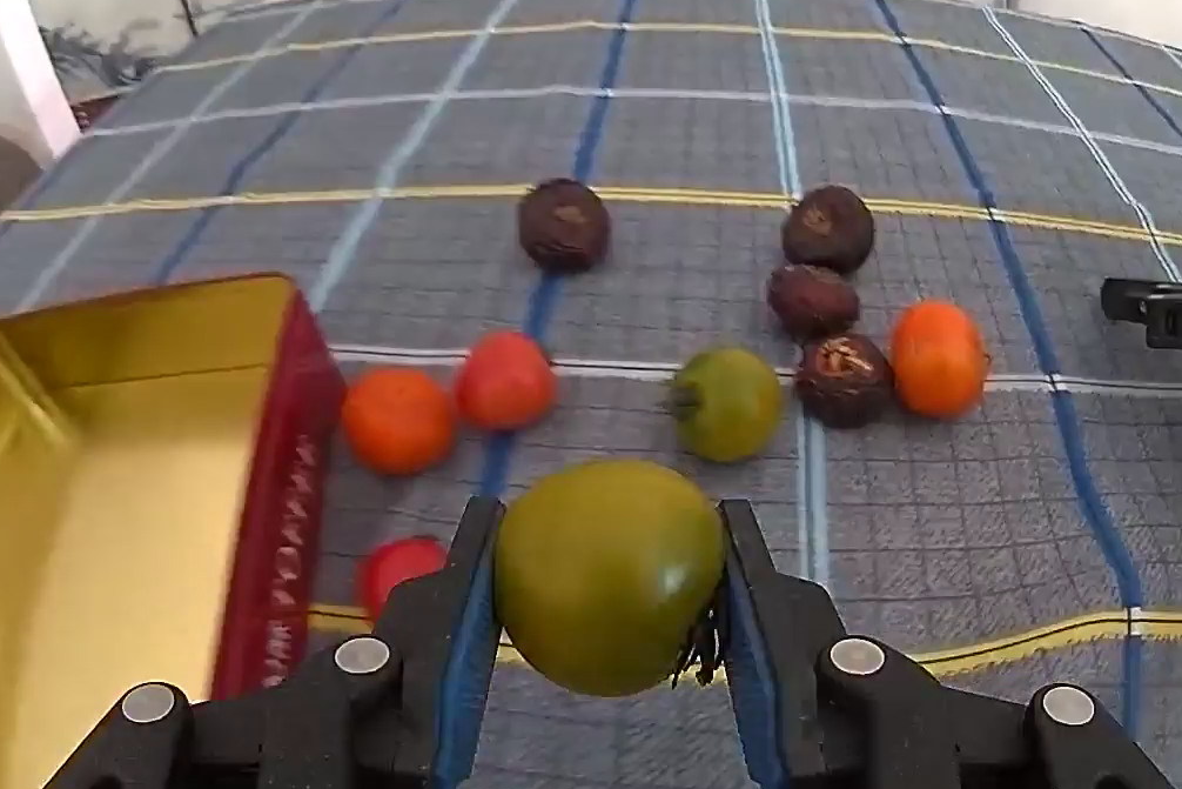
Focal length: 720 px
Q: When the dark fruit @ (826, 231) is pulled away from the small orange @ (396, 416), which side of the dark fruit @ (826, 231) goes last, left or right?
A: Left
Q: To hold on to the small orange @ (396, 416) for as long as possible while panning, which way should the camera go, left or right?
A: Left
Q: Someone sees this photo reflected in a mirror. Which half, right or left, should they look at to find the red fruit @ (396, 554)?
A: Right
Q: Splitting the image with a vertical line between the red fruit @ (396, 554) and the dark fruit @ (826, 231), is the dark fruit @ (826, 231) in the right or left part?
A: Right
